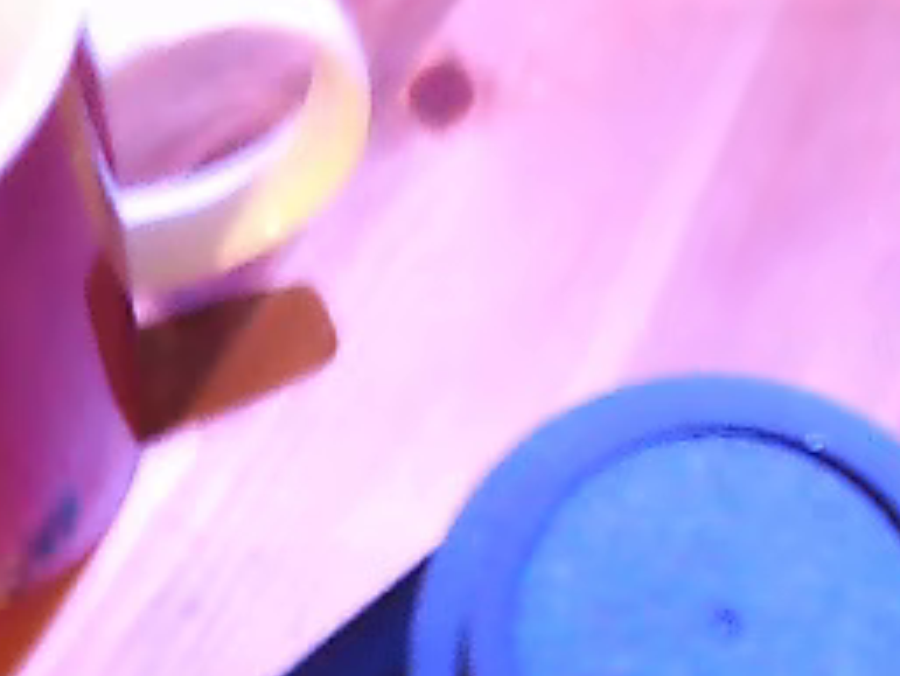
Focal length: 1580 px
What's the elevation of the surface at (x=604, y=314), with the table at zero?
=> 0 inches
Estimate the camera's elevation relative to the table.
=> 8 inches
